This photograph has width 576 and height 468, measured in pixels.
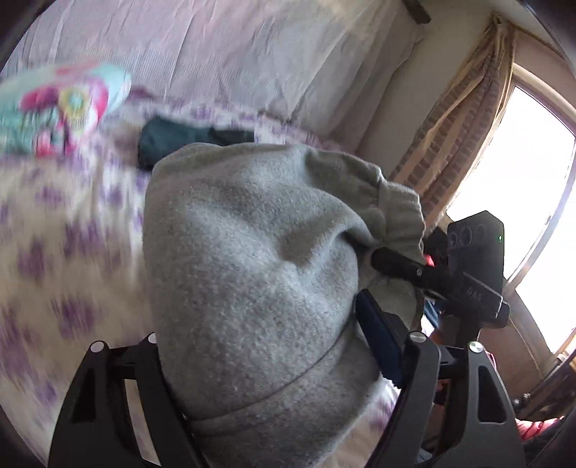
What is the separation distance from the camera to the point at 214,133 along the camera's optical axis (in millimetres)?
434

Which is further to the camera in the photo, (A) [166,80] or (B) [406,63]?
(B) [406,63]

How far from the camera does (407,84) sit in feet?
2.567

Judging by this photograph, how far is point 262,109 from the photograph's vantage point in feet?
2.249

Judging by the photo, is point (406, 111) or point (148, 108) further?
point (406, 111)

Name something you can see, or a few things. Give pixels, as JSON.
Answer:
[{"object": "curtained window", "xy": [522, 180]}, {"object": "flowered quilt", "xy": [61, 108]}, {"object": "folded grey fleece pants", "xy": [252, 274]}]

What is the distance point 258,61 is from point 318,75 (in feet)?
0.779

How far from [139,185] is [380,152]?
1.017 meters

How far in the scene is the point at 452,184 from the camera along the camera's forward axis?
2.255 ft

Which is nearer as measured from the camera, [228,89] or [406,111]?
[228,89]

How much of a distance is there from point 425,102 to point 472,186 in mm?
468

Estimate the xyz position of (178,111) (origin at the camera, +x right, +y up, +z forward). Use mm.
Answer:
(-319, 369, 522)

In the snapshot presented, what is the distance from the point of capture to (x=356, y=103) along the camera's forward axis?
856mm

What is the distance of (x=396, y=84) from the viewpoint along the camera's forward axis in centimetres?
82.5

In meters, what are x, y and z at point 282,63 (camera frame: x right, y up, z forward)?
(-0.013, 0.585, 0.581)

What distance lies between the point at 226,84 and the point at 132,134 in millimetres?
362

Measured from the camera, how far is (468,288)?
11.9 cm

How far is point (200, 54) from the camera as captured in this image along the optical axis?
0.477 metres
